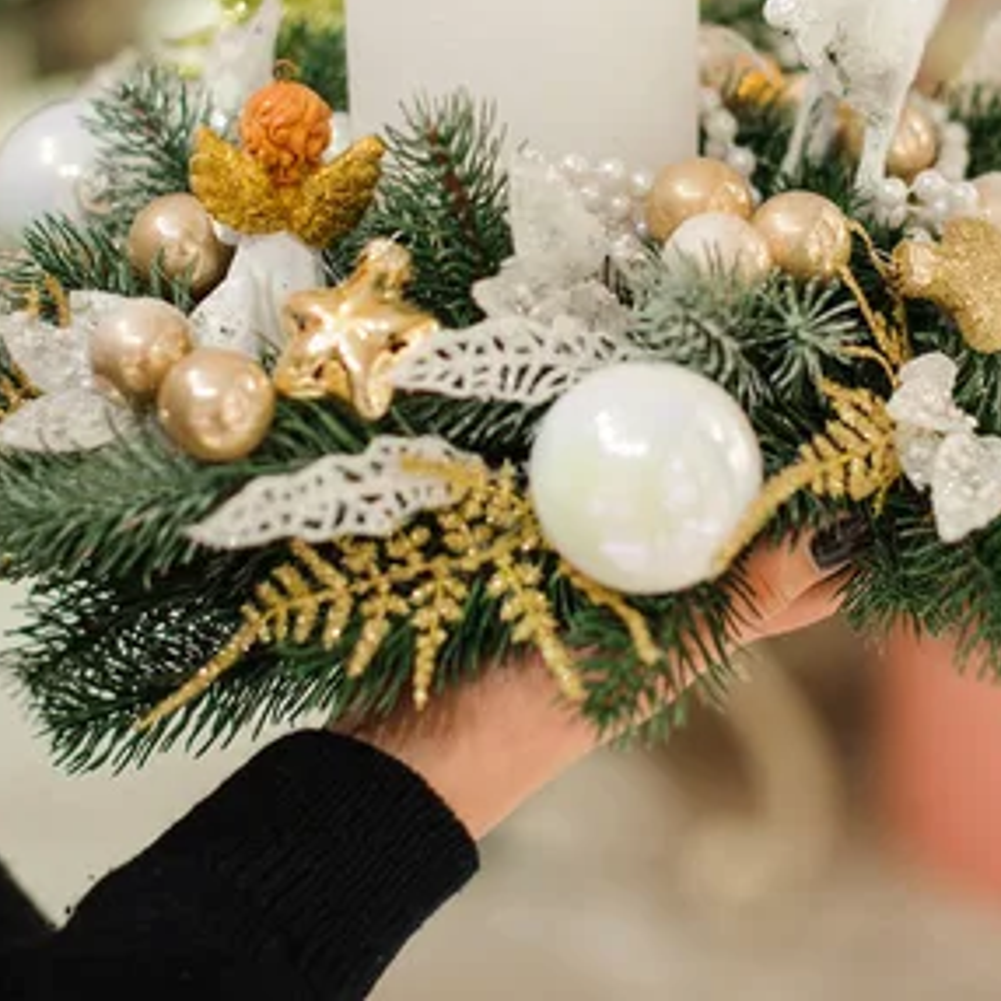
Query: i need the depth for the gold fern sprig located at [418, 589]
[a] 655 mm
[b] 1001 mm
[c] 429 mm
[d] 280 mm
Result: [a] 655 mm
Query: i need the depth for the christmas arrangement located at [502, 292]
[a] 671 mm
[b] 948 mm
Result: [a] 671 mm
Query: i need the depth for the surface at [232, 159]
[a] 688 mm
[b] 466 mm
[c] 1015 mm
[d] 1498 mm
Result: [a] 688 mm
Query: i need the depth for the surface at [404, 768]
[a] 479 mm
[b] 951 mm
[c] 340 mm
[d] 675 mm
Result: [d] 675 mm
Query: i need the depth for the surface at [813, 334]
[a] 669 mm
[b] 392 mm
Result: [a] 669 mm
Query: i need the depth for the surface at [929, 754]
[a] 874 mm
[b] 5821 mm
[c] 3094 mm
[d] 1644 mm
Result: [d] 1644 mm
